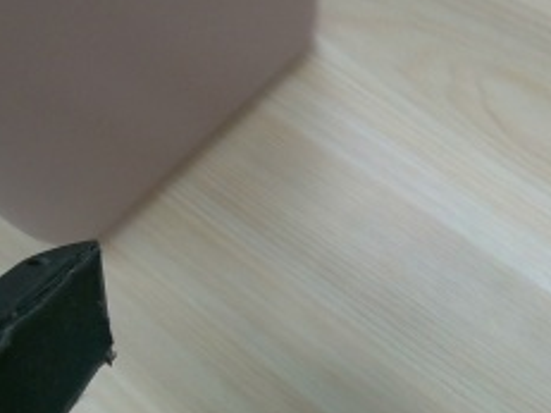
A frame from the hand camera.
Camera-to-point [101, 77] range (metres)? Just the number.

0.156

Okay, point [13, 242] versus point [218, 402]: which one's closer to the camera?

point [218, 402]

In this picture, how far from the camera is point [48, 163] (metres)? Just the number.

0.166

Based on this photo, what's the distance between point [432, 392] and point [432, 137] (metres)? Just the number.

0.101

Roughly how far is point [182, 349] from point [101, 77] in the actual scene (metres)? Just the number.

0.092

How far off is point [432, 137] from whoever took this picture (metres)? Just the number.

0.210

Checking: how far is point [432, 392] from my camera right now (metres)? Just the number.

0.167

